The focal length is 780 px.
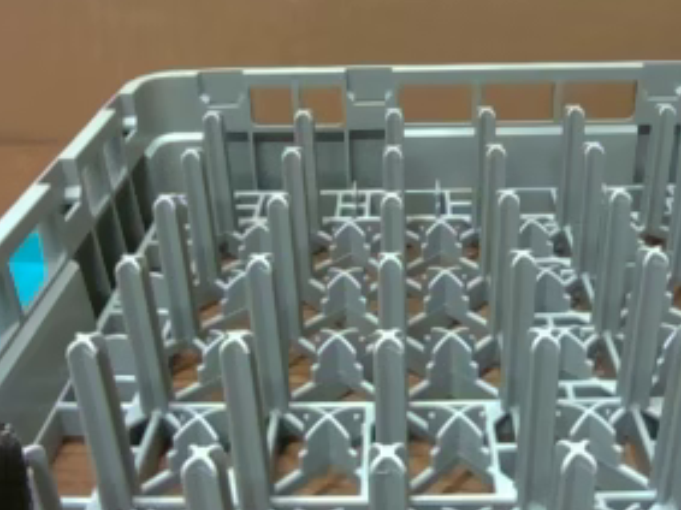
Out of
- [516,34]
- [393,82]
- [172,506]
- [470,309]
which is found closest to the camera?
[172,506]

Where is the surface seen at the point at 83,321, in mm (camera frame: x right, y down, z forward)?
(-124, 31, 392)

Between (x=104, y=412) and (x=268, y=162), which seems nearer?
(x=104, y=412)

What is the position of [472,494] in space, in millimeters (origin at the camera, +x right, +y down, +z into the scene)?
(53, 94, 317)

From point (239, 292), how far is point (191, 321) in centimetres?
4.2

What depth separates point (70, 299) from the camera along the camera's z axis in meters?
0.379

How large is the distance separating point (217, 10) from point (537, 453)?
428 mm

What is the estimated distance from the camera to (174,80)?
1.626ft

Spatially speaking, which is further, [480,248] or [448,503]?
[480,248]

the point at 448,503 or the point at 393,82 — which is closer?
the point at 448,503

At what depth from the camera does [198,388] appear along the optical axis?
366 millimetres

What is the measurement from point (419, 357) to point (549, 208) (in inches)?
6.82

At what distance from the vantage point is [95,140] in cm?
41.4

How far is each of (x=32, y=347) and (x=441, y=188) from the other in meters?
0.272

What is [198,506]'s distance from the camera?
22.8cm

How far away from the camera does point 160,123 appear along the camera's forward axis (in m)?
0.499

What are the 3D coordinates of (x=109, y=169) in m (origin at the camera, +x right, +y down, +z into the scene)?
(-0.125, -0.048, 0.434)

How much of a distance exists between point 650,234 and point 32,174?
0.459 meters

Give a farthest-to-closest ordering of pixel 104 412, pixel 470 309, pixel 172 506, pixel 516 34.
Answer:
pixel 516 34, pixel 470 309, pixel 172 506, pixel 104 412

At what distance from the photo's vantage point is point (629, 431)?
1.095ft

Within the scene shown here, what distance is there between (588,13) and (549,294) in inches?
9.58

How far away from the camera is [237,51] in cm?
60.3

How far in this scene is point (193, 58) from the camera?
2.006ft
